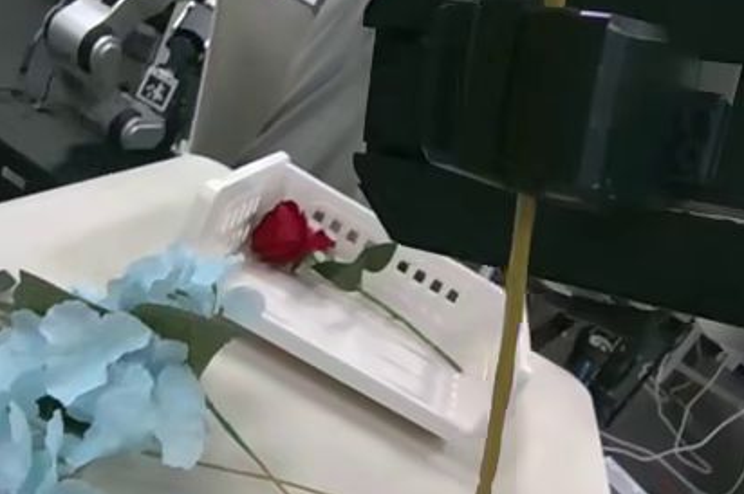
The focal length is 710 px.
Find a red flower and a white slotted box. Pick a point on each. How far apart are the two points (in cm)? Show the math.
Red flower: at (286, 233), depth ≈ 83.3 cm
White slotted box: at (353, 341), depth ≈ 81.6 cm
Offset across the image ≈ 15.1 cm
Depth offset = 83.3 − 81.6 = 1.7 cm
Distance = √(offset across the image² + depth offset²) = √(15.1² + 1.7²) = 15.2 cm
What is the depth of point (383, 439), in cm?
69.3
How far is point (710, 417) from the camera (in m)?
3.835
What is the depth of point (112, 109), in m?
2.197
